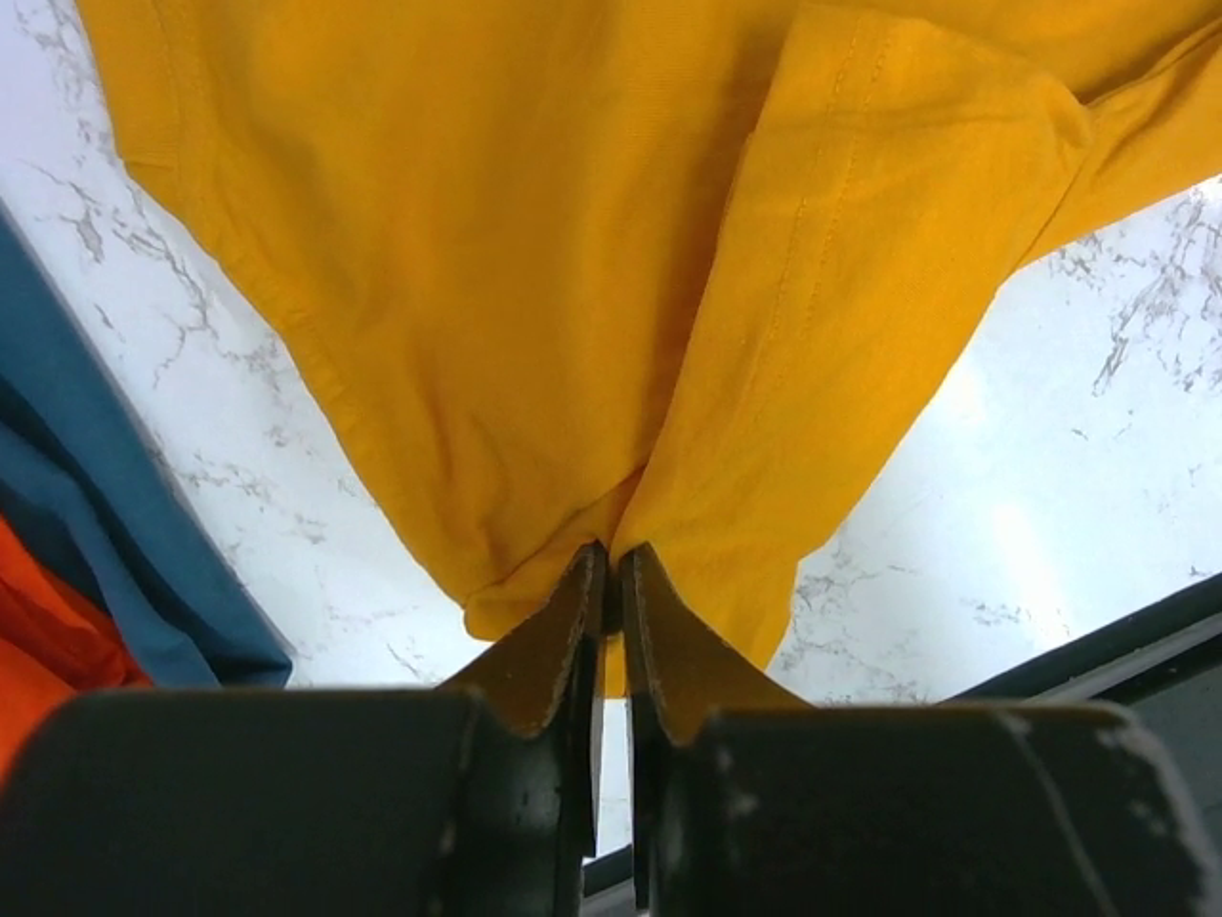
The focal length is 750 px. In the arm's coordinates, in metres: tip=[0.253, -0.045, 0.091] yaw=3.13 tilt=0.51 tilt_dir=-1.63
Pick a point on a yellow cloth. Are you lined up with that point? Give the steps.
Yellow cloth: pixel (621, 272)
Spot straight below the gripper: (611, 489)
Gap right in the picture: about 0.002 m
Gap up in the picture: about 0.049 m
Picture right, in the arm's axes = (cos(yaw), sin(yaw)) = (cos(3.13), sin(3.13)) = (-1.000, 0.012)
Picture up, in the arm's axes = (-sin(yaw), cos(yaw)) = (-0.012, -1.000)
Move = gap right * picture right + gap up * picture up = 0.002 * (-1.000, 0.012) + 0.049 * (-0.012, -1.000) = (-0.003, -0.049) m
New position = tip + move = (0.253, -0.045) + (-0.003, -0.049) = (0.250, -0.094) m
Length of the move = sqrt((-0.003)^2 + (-0.049)^2) = 0.049 m
Lined up (within 0.02 m)? 0.049 >= 0.02, so no
